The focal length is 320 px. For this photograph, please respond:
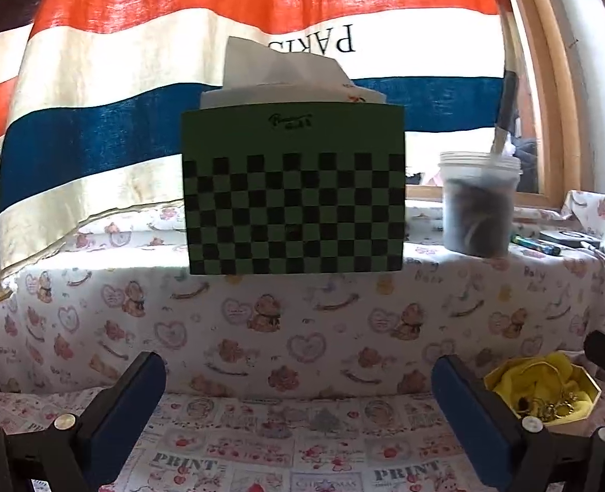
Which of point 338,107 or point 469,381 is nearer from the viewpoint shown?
point 469,381

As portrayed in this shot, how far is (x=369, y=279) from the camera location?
0.886 feet

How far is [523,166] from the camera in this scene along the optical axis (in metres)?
0.459

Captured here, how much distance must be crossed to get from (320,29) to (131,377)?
1.228 ft

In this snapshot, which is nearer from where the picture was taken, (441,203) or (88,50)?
(88,50)

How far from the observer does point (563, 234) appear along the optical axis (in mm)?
326

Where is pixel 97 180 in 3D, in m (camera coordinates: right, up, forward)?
(-0.187, 0.063, 0.244)

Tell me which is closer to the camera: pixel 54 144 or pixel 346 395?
pixel 54 144

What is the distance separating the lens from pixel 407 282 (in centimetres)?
27.2

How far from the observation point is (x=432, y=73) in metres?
0.278

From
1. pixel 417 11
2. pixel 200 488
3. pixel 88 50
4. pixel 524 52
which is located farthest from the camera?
pixel 524 52

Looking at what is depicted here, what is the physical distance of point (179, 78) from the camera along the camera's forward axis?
23.6cm

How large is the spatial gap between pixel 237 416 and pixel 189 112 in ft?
0.872

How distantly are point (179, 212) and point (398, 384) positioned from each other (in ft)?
1.051

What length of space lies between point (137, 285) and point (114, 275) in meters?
0.028

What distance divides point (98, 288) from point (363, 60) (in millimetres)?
367

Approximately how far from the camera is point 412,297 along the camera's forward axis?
0.900 ft

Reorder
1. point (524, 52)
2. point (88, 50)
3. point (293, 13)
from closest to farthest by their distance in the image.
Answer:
1. point (88, 50)
2. point (293, 13)
3. point (524, 52)

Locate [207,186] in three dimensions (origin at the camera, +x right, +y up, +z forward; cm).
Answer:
(-7.2, 4.6, 23.1)

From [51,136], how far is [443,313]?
377 millimetres

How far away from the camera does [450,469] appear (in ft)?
0.600

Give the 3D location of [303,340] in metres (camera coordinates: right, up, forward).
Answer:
(0.001, -0.087, 0.283)

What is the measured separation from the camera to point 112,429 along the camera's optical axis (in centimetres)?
6.2
